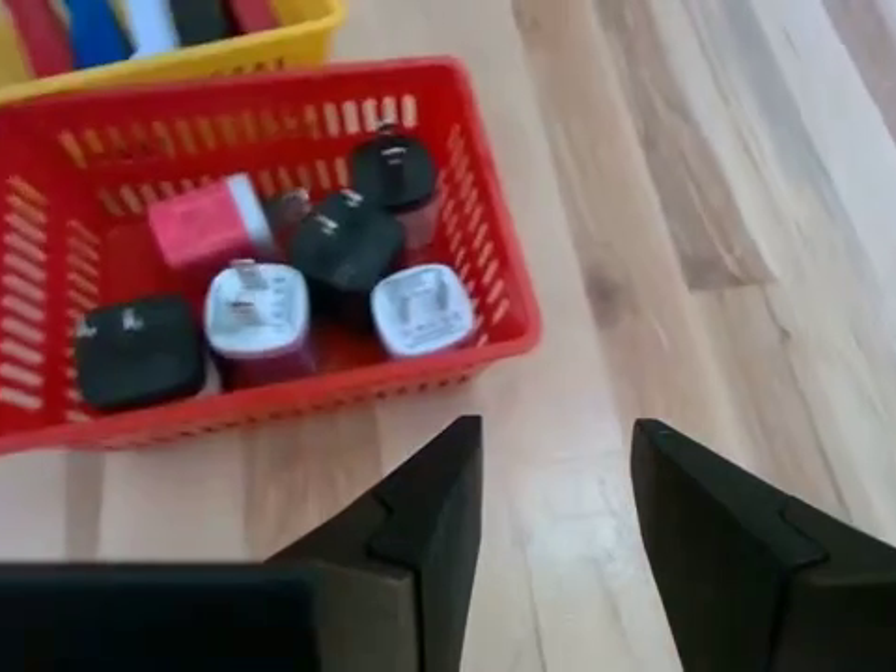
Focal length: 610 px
the red tray at (17, 404) separation from fingertips (m)	0.156
